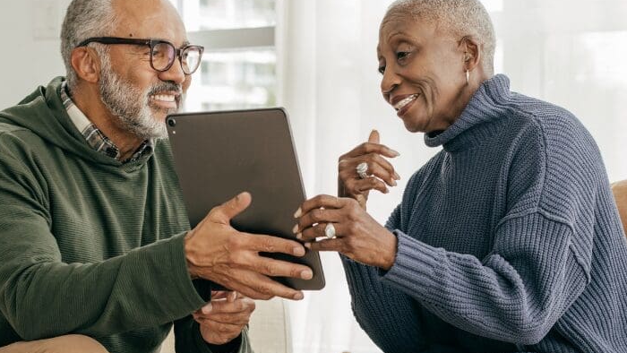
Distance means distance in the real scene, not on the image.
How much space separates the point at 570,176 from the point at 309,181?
5.68 feet

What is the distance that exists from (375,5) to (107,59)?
150 centimetres

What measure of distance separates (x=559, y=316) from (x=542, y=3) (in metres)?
1.54

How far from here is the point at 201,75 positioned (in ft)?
12.8

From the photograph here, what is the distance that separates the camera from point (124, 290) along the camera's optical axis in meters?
1.45

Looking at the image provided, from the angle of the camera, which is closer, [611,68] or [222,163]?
[222,163]

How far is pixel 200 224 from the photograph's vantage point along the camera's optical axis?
1.45 m

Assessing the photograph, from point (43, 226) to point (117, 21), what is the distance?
44 cm

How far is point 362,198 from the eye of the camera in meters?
1.80

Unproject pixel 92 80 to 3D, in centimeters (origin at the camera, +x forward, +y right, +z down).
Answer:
(185, -40, -17)

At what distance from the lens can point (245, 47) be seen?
379 centimetres

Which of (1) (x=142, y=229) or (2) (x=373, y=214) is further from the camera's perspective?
(2) (x=373, y=214)

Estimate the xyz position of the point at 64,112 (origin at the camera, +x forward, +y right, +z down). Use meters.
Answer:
(1.78, -0.44, -0.11)

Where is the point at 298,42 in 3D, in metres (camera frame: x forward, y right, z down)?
(3.30, -0.05, -0.43)

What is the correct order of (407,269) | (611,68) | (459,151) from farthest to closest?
1. (611,68)
2. (459,151)
3. (407,269)

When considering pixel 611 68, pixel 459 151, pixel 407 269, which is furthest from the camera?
pixel 611 68

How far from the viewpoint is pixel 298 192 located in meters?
1.51

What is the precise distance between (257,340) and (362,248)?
69cm

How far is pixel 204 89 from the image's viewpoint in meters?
3.88

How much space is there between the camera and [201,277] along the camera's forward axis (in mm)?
1475

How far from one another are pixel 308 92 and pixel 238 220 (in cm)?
182

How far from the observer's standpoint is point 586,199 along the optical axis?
62.2 inches

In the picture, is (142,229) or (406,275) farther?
(142,229)
